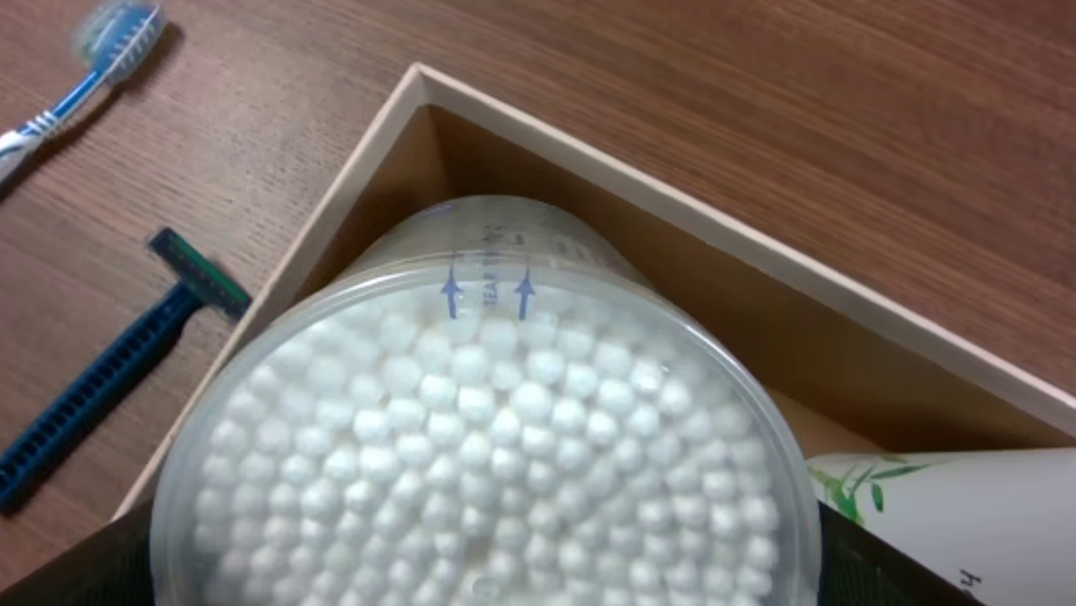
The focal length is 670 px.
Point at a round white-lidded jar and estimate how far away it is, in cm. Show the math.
Pixel: (483, 461)
Endpoints: (189, 421), (781, 421)
Size in pixels = 781 - 189 = 592 px
Physical size ≈ 6.5 cm
Depth = focal length · physical size / size in pixels = 670 · 6.5 / 592 = 7.4 cm
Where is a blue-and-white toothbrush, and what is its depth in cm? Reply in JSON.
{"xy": [120, 31], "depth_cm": 25.8}
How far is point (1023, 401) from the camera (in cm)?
13.7
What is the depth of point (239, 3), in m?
0.275
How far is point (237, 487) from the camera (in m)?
0.075
